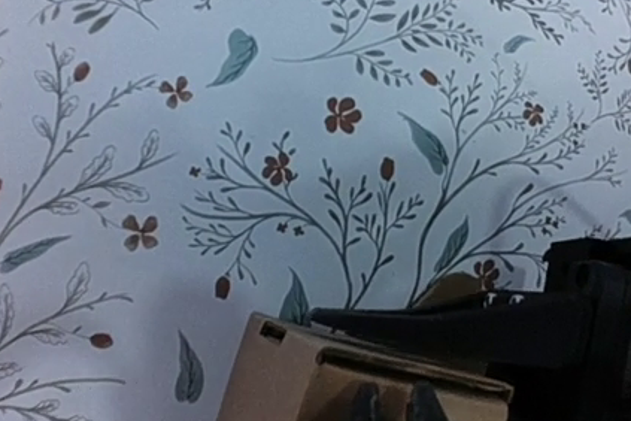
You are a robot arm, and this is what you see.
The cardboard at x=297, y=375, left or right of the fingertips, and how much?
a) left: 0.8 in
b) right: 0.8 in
a
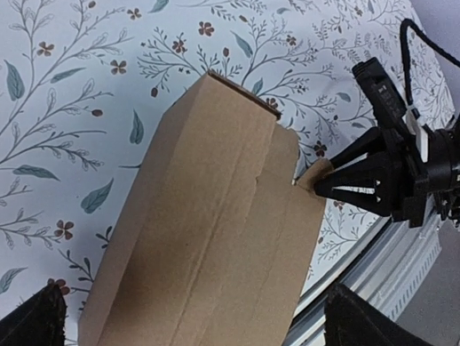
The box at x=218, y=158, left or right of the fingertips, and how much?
Right: 0.4 in.
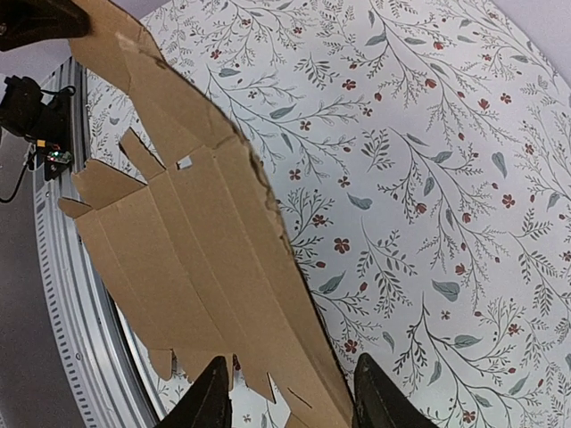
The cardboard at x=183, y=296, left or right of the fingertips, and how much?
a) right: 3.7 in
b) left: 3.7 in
b
